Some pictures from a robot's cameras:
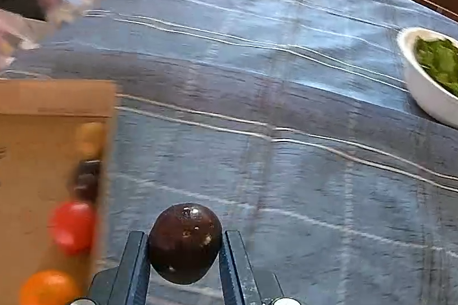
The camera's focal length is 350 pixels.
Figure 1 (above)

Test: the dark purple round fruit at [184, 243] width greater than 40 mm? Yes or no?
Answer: no
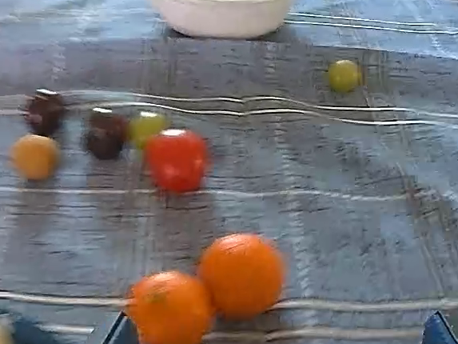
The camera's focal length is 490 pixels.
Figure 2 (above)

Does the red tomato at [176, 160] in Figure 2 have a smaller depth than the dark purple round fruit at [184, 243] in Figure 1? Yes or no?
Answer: no
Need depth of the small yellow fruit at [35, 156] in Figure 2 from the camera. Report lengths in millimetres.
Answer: 265 mm
